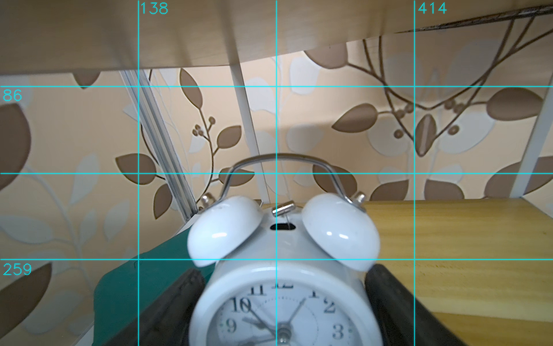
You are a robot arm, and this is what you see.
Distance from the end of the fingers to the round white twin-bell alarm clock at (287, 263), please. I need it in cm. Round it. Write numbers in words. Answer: three centimetres
